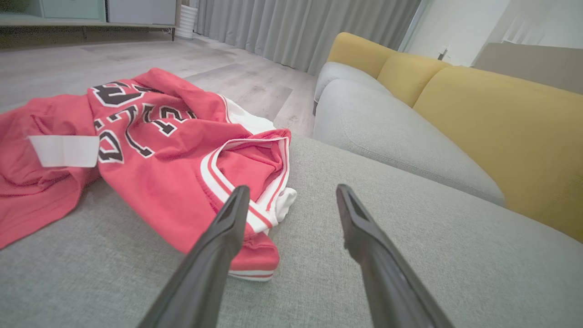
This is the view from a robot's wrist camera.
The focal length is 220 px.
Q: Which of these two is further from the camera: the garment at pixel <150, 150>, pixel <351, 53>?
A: pixel <351, 53>
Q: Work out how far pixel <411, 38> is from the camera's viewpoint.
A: about 278 cm
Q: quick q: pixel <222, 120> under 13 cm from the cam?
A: no
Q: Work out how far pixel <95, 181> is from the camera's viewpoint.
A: about 20 cm
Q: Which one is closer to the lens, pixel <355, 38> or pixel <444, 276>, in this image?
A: pixel <444, 276>
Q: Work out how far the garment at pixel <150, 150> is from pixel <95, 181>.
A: about 5 cm
